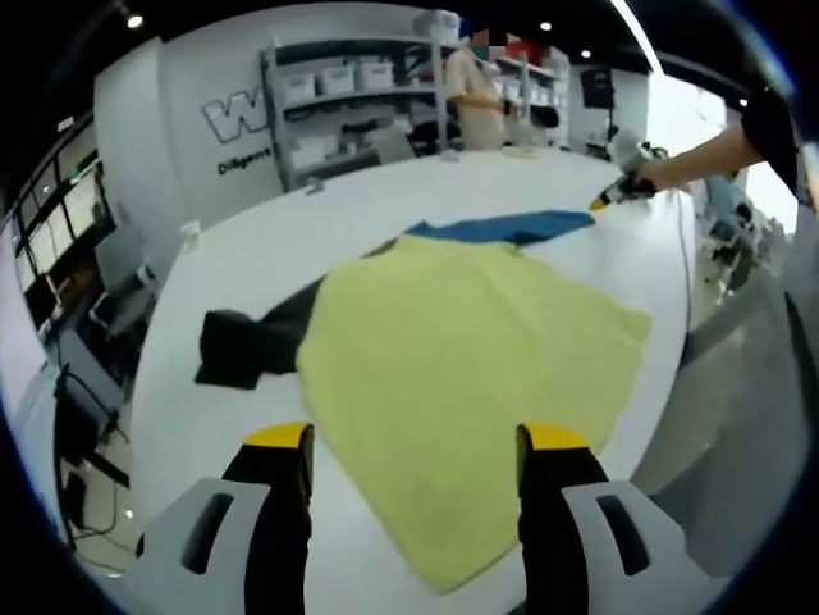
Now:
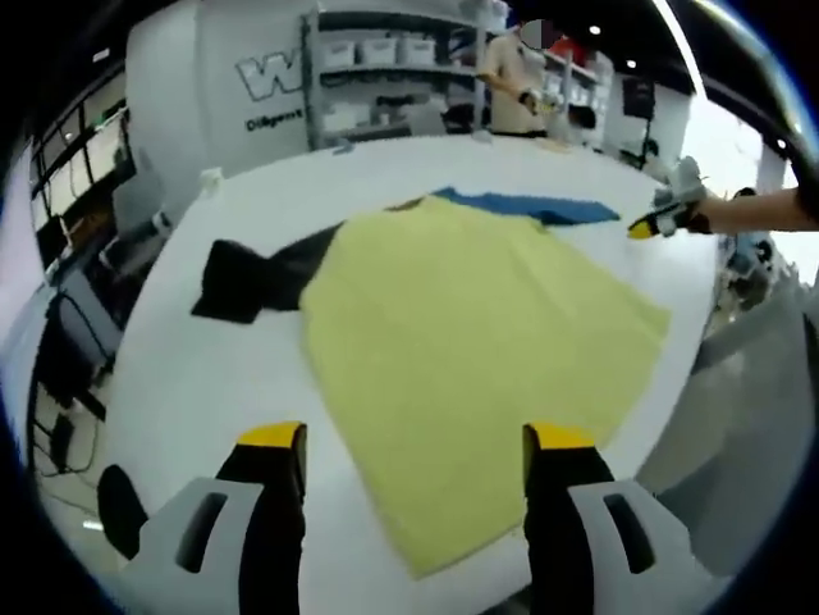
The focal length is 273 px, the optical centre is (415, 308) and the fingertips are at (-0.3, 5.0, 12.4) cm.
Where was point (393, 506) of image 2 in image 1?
[402, 531]
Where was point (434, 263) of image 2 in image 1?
[415, 308]
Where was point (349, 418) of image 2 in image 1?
[355, 463]
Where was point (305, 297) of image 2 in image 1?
[300, 357]
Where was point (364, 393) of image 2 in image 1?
[365, 441]
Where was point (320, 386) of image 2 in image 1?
[325, 438]
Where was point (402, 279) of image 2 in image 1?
[387, 329]
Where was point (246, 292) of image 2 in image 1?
[244, 359]
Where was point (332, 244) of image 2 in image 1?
[317, 300]
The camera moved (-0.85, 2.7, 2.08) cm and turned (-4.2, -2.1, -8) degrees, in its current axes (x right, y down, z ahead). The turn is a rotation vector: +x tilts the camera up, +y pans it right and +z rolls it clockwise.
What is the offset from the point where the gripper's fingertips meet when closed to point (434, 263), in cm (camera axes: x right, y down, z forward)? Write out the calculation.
In image 1: (415, 308)
Lens distortion: small
Corrected for the turn = (415, 308) rotated by (4.2, 2.1, 8) degrees = (426, 289)
Disparity in y = 289 − 263 = 26 px
Pixels from centre = 289 − 308 = -19 px
Depth = (focal length × move down − pixels from centre × move ahead) / disparity = (273 × 2.7 − (-19) × 2.08) / 26 = (737.1 − (-39.52)) / 26 = 776.62 / 26 = 29.9 cm
Right of the camera = (x − centre x) × depth / focal length = (434 − 415) × 29.9 / 273 = 2.1 cm
Down from the camera = (y − centre y) × depth / focal length = (263 − 308) × 29.9 / 273 = -4.9 cm
Offset = (right, down, depth) − fingertips = (2.1, -4.9, 29.9) − (-0.3, 5.0, 12.4) = (2.4, -9.9, 17.5) cm
Is that point where the fingertips would close? no
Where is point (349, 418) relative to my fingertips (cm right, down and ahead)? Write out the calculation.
In image 1: (355, 463)
Lens distortion: too large to triangulate
Estimated depth ≈ 17.7 cm
Right of the camera ≈ -4.6 cm
Down from the camera ≈ 7.7 cm
Offset = (right, down, depth) − fingertips = (-4.6, 7.7, 17.7) − (-0.3, 5.0, 12.4) = (-4.3, 2.7, 5.3) cm
Is that point where the fingertips would close? no
